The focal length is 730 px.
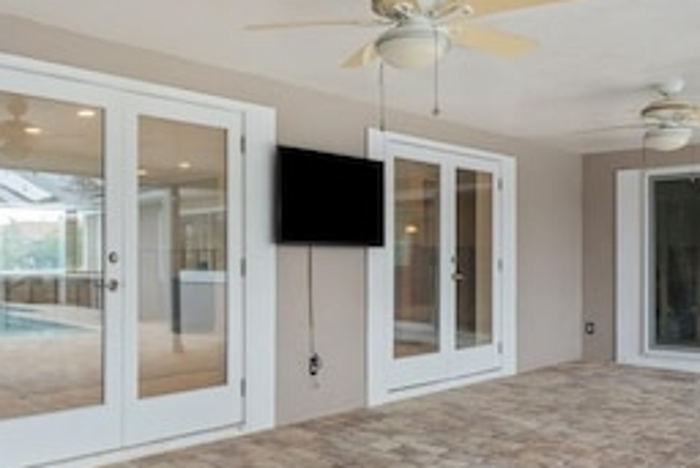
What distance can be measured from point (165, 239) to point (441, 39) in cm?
211

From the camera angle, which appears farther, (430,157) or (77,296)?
(430,157)

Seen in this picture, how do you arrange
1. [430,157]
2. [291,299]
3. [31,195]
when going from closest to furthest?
[31,195], [291,299], [430,157]

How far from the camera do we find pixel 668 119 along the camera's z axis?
18.8 feet

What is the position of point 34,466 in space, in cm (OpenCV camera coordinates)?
(-168, 124, 358)

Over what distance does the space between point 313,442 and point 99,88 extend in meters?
2.55

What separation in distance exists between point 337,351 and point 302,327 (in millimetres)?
442

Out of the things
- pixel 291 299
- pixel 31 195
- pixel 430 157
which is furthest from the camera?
pixel 430 157

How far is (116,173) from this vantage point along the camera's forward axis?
13.3ft

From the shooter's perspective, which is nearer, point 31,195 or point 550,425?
point 31,195

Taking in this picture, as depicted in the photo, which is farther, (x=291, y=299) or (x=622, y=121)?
(x=622, y=121)

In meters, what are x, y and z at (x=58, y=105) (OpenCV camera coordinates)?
(-1.60, -0.70, 3.77)

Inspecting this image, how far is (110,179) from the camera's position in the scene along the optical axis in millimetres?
4021

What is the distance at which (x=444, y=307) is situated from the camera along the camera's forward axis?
6775mm

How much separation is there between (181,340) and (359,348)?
1667mm

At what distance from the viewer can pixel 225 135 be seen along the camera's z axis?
474 cm

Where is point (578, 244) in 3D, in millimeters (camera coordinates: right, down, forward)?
(2484, 145, 8781)

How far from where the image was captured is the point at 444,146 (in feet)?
22.0

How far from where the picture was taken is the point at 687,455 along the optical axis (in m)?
4.71

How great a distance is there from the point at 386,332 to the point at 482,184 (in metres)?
2.13

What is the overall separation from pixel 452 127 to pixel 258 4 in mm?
3562

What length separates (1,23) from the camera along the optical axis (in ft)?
11.5

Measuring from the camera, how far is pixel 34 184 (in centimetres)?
366
